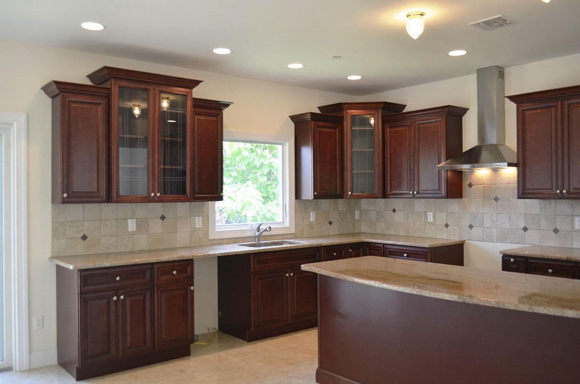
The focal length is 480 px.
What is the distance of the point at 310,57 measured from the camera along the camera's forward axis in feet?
15.2

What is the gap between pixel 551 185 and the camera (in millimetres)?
4375

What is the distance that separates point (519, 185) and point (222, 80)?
10.5 feet

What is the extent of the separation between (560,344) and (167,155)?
11.0ft

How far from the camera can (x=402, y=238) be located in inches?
223

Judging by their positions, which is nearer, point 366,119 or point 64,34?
point 64,34

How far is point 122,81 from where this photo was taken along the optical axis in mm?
4117

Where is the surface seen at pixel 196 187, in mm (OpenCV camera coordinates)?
(-902, -40, 4688)

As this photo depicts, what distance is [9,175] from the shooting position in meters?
4.05

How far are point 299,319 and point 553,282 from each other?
2.79m

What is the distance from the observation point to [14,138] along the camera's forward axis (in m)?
4.03

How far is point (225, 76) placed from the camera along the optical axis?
527 cm

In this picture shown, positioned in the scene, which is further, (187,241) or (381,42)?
(187,241)

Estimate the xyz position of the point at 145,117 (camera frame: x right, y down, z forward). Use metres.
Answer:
(-1.28, -0.66, 4.27)

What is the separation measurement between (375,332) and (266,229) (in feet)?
7.38

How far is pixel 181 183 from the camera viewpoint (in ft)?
14.8

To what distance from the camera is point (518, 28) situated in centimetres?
384

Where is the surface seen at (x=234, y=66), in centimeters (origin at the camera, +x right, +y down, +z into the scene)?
(-57, -128, 494)

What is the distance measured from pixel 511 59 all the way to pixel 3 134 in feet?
15.4

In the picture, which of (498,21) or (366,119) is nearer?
(498,21)

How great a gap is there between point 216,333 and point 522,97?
381 cm

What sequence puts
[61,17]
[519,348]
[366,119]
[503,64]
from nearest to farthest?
[519,348] < [61,17] < [503,64] < [366,119]

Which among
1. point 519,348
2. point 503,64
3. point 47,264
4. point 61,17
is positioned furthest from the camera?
point 503,64
